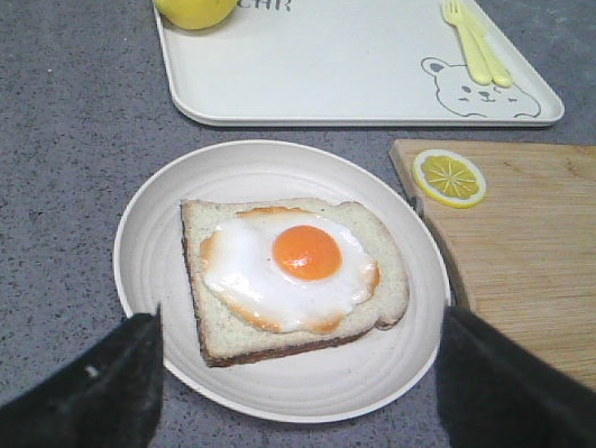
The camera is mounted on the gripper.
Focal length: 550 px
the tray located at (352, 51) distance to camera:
55.3 cm
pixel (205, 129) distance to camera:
42.1 cm
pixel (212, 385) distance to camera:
28.0 cm
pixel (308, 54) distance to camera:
52.5 cm
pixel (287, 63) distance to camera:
50.5 cm
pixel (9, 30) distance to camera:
44.3 cm
